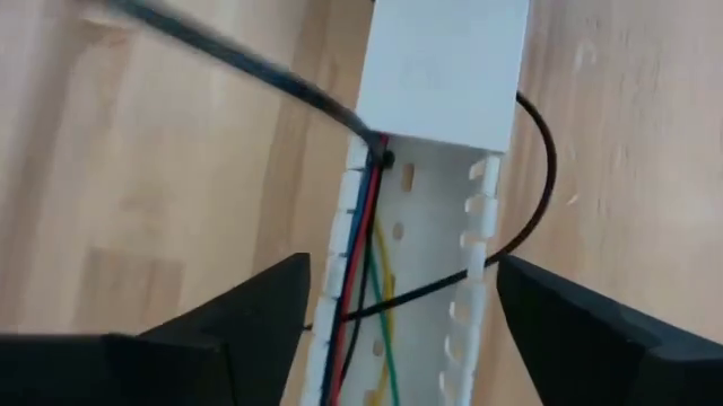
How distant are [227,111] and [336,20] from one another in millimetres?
70

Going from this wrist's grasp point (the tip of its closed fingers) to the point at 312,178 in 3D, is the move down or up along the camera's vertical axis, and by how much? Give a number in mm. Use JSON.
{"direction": "up", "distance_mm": 33}

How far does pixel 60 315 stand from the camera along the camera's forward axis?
0.165m

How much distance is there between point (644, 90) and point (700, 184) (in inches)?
2.12

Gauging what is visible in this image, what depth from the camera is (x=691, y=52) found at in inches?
7.24

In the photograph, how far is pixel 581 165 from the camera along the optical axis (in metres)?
0.178

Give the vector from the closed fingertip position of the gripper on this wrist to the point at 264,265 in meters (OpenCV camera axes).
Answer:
(-0.057, 0.009, 0.062)

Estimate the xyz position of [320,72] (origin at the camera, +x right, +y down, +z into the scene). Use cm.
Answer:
(-2.1, -6.5, 17.6)

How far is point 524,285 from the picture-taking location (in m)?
0.085

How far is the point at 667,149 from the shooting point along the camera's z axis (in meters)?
0.180

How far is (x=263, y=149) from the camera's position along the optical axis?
0.583ft

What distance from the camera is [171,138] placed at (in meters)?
0.176

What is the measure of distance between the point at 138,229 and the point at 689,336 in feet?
0.640

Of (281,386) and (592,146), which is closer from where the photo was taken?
(281,386)

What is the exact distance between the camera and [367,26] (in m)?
0.180

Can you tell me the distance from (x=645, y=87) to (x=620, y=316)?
17.0 cm

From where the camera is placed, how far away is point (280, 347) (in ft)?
0.268

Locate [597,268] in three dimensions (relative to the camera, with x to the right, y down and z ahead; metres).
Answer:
(0.112, 0.030, 0.175)

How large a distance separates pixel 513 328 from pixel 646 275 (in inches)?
5.15

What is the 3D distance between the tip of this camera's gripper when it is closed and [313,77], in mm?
110

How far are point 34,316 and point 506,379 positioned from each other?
0.219 m

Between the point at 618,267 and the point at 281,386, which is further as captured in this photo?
the point at 618,267

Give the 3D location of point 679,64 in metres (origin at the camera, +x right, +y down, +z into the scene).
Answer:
(0.160, -0.072, 0.184)

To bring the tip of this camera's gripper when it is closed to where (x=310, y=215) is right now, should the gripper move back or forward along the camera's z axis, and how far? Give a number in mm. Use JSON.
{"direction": "forward", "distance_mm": 66}

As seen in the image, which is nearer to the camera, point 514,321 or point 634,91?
point 514,321
